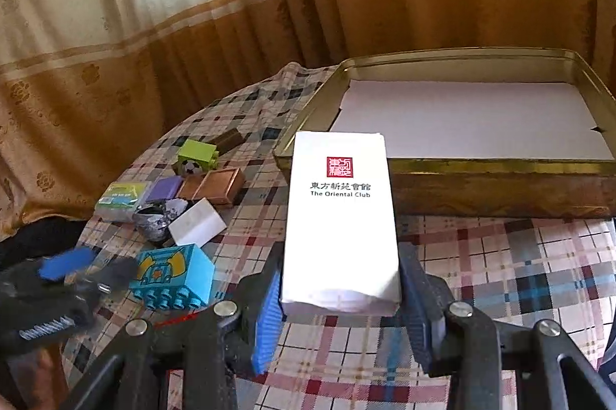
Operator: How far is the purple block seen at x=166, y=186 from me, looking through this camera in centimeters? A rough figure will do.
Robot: 30
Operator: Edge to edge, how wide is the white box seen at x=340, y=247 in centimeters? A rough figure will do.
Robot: 4
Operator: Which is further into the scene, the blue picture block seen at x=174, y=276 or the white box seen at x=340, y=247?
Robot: blue picture block
